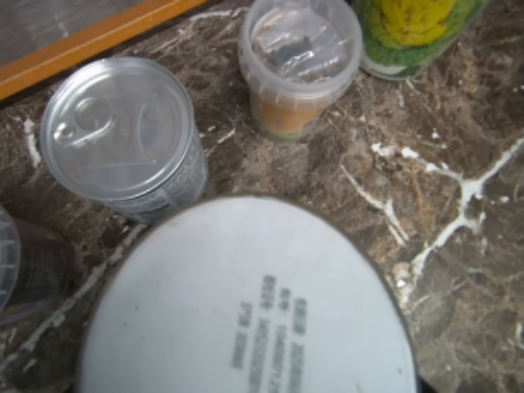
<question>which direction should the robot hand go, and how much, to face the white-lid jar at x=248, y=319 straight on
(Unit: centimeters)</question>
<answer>0.1 cm left; 3.9 cm up.</answer>
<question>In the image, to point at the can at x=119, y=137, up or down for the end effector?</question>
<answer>Up.</answer>
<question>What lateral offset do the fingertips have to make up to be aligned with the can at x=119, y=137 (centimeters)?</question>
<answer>6.7 cm left.</answer>
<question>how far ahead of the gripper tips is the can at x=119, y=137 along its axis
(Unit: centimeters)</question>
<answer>About 6.6 cm.</answer>
